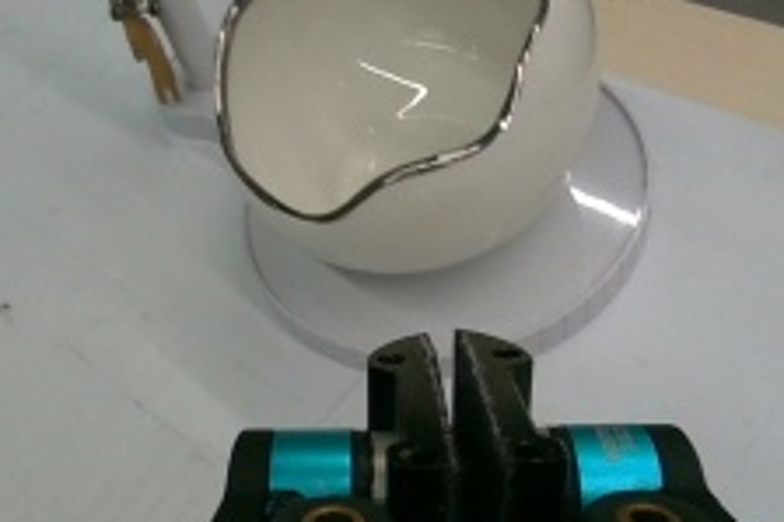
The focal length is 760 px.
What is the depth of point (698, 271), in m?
0.28
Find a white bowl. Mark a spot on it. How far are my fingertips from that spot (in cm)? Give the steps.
Where the fingertips would meet: at (424, 414), depth ≈ 11.2 cm
White bowl: at (407, 57), depth ≈ 30.6 cm
Forward = object depth - fingertip depth = 30.6 - 11.2 = 19.4 cm
Right of the fingertips ≈ 0.9 cm
Down from the fingertips ≈ -13.2 cm
Total distance = √(forward² + right² + down²) = √(19.4² + 0.9² + (-13.2)²) = 23.5 cm
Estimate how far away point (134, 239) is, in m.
0.35
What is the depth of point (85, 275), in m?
0.35
